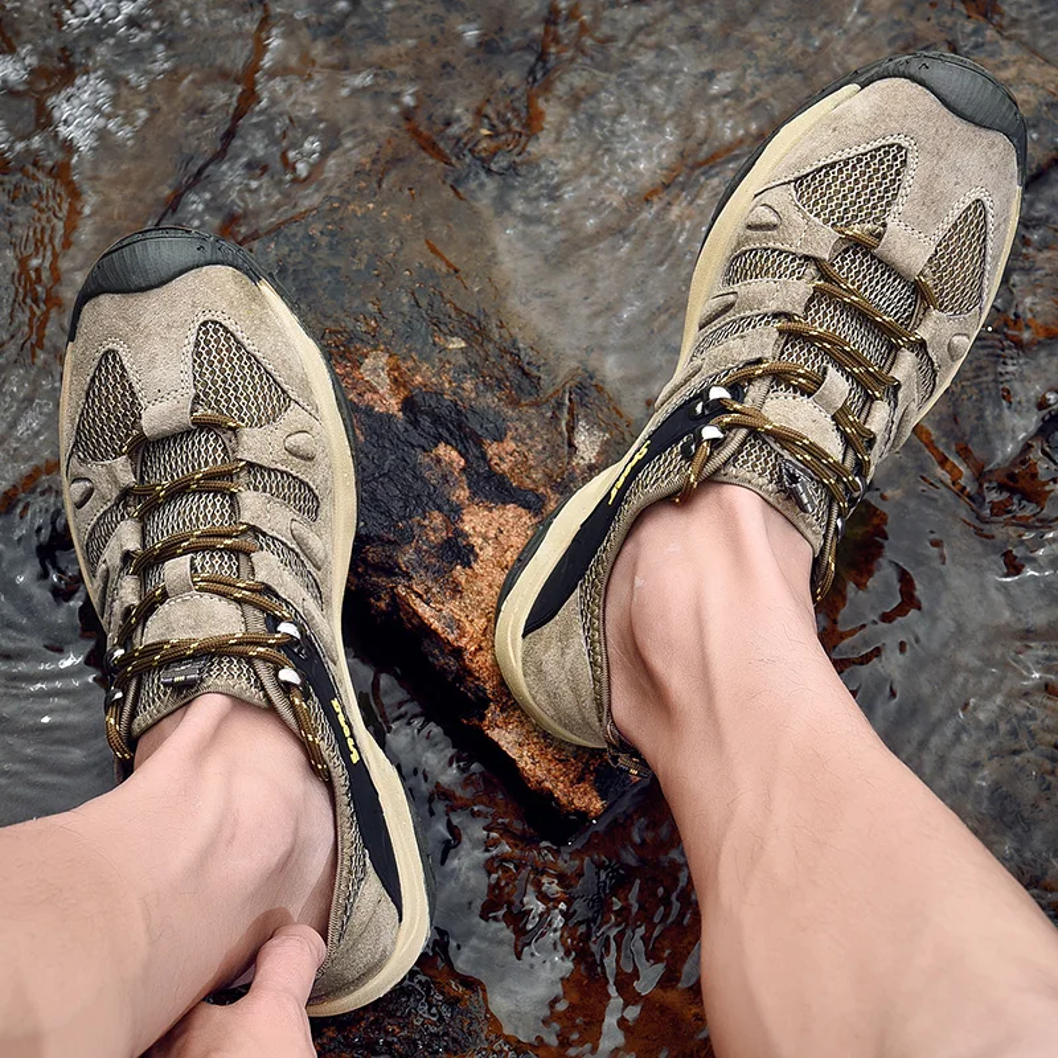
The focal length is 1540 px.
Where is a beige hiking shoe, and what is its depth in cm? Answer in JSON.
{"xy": [234, 552], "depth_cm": 52.0}
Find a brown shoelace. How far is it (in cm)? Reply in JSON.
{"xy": [811, 384], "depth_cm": 53.1}
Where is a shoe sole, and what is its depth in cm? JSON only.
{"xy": [335, 419], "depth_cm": 54.7}
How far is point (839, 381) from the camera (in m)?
0.532
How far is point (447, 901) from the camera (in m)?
0.534
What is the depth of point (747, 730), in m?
0.445
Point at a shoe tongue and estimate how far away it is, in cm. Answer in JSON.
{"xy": [799, 349], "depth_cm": 54.3}
